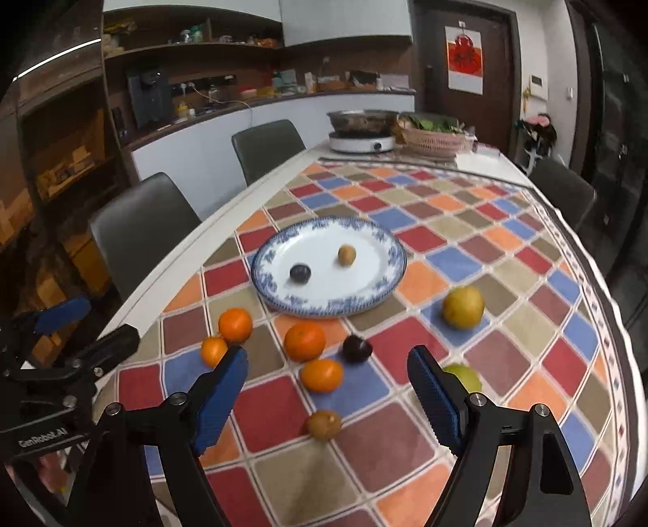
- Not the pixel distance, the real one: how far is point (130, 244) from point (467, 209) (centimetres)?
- Looks like 95.3 cm.
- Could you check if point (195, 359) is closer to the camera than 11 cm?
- no
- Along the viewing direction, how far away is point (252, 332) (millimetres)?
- Estimated at 281 mm.
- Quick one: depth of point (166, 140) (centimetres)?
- Point (166, 140) sits about 75.7 cm away.
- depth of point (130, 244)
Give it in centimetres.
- The camera is 62.1 cm from point (130, 244).
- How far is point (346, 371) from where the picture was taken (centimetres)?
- Estimated at 23.4 cm.
